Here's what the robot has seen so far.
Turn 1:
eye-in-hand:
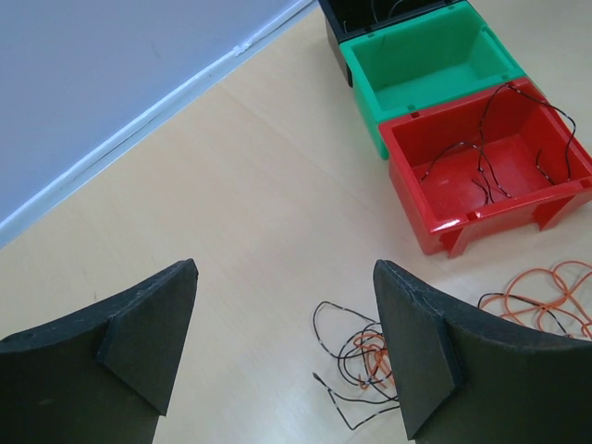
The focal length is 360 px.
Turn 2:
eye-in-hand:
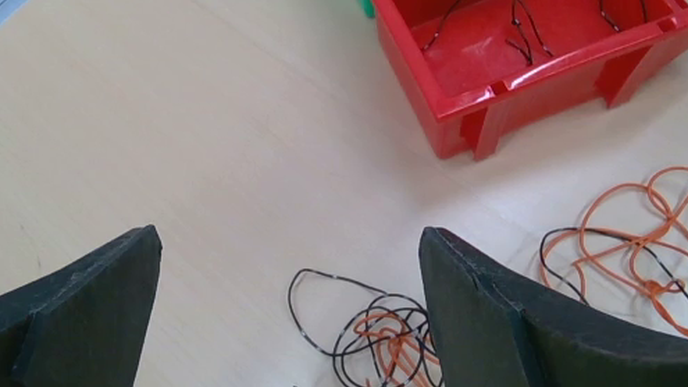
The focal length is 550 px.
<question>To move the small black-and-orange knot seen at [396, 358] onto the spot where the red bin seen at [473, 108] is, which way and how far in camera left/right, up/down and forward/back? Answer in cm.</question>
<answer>right 3.2, up 13.5 and back 3.4</answer>
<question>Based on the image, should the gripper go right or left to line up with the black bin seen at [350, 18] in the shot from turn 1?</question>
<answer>right</answer>
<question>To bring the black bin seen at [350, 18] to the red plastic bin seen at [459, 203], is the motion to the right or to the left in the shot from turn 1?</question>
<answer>right</answer>
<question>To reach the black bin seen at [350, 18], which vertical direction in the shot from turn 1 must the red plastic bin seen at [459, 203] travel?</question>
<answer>up</answer>
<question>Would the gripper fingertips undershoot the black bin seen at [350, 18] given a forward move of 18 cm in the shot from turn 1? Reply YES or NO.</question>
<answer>YES</answer>
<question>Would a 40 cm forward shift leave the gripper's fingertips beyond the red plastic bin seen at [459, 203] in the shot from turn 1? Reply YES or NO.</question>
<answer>YES</answer>
